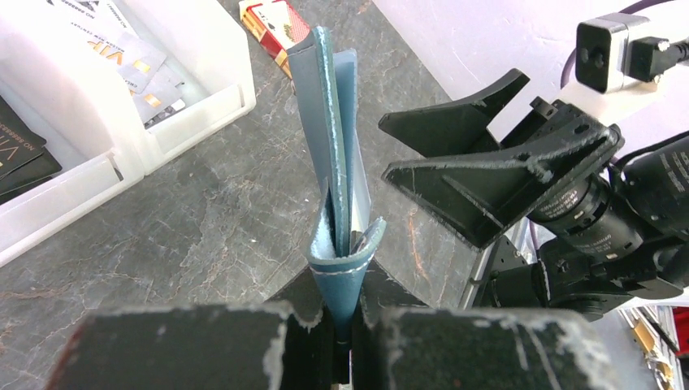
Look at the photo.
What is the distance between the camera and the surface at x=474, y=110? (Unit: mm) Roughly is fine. 287mm
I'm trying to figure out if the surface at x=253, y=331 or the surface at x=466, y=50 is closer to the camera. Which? the surface at x=253, y=331
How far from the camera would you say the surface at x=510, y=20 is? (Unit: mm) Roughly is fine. 551mm
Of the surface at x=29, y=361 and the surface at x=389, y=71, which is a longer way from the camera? the surface at x=389, y=71
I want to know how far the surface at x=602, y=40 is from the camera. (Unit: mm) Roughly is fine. 216mm
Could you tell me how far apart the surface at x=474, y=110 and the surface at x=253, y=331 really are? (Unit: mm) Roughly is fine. 290mm
